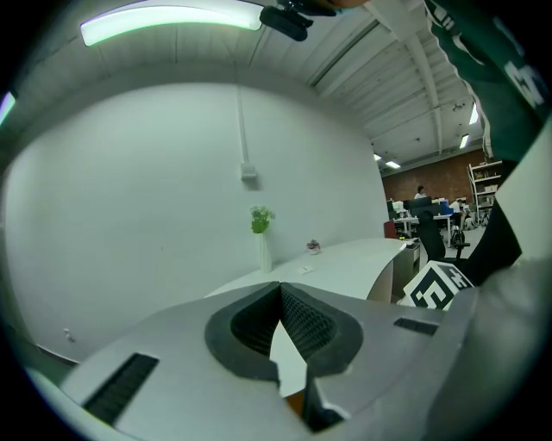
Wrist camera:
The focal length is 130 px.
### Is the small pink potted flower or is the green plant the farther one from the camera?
small pink potted flower

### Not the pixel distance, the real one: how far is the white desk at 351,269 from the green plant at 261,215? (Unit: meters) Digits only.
0.477

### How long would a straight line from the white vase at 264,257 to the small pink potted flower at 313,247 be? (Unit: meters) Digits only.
0.335

